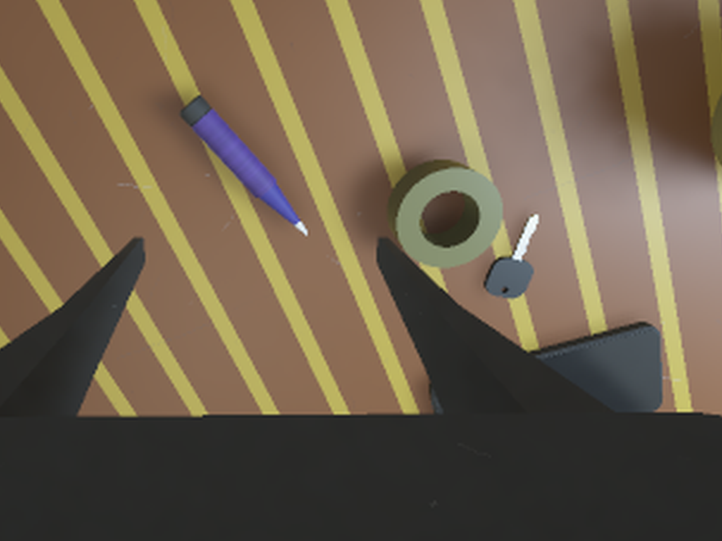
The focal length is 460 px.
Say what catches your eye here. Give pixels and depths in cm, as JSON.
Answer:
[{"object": "marker", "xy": [237, 156], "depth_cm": 21.8}, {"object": "key", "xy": [513, 268], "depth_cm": 29.8}]

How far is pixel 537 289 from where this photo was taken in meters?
0.313

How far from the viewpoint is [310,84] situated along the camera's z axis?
0.734ft

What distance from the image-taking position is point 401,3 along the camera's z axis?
216mm

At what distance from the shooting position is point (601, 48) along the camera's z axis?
25.1 centimetres

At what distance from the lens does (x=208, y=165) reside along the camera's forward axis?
9.08 inches

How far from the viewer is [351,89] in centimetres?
23.0

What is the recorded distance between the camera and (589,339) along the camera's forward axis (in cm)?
33.2

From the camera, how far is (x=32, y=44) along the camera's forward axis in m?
0.182
